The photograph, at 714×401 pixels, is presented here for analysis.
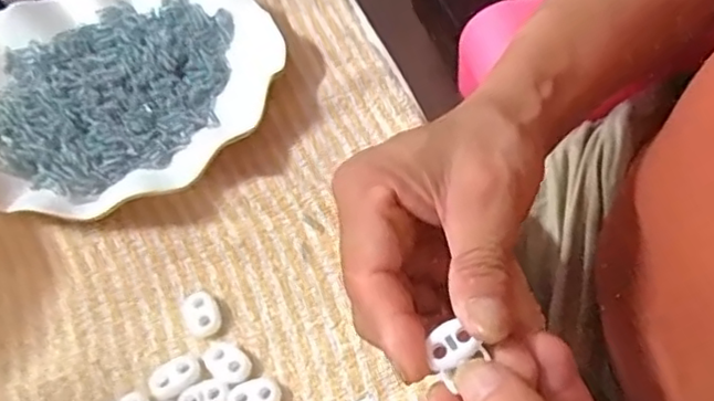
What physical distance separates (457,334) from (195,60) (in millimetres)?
255

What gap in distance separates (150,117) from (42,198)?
0.071 metres

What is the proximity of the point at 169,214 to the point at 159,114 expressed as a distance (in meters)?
0.066

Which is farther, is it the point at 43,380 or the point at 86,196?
the point at 86,196

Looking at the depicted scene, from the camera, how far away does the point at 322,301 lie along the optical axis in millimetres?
329

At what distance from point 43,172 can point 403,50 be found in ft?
3.297

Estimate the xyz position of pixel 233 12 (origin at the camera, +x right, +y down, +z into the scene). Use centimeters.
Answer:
(-7.2, -11.1, 42.9)

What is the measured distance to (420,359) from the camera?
9.28 inches

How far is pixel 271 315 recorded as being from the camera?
329mm

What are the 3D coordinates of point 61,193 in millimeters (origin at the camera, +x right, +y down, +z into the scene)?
(-146, -2, 365)

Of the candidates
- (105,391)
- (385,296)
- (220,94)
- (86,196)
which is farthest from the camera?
(220,94)

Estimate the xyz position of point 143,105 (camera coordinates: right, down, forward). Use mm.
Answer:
(-117, -52, 402)

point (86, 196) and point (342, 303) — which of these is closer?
point (342, 303)

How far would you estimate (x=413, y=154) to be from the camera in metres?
0.263

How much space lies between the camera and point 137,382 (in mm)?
318

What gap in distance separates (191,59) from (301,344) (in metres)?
0.192

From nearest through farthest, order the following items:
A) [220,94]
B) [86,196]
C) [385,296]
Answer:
1. [385,296]
2. [86,196]
3. [220,94]

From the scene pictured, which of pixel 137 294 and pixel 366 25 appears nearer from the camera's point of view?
pixel 137 294

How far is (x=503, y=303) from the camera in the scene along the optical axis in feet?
0.765

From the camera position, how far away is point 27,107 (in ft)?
1.330

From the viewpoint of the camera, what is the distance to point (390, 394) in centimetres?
29.5

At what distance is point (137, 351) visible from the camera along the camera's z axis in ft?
1.080

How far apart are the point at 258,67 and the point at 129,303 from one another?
0.478 feet
